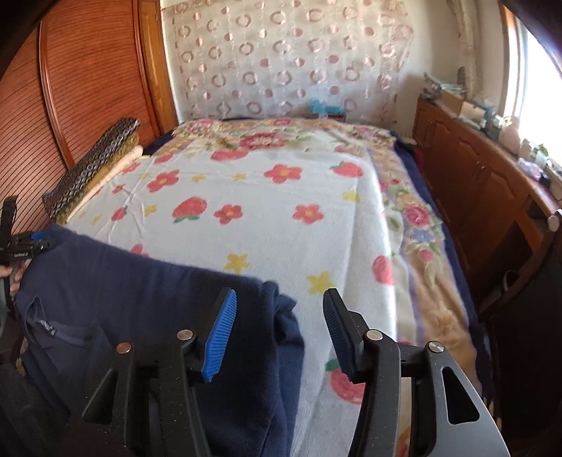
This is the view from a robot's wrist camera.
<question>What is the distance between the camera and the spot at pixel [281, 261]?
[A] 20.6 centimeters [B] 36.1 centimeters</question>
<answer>A</answer>
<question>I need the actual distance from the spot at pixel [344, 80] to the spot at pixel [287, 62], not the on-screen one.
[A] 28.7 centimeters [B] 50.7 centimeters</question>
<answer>B</answer>
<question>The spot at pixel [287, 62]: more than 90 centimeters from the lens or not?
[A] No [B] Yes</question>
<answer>B</answer>
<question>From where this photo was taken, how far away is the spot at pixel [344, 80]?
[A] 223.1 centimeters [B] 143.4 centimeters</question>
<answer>B</answer>
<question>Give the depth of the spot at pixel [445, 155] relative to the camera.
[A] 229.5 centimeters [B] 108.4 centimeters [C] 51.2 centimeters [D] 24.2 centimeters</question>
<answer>B</answer>
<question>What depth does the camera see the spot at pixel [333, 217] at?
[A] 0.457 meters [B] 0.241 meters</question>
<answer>B</answer>
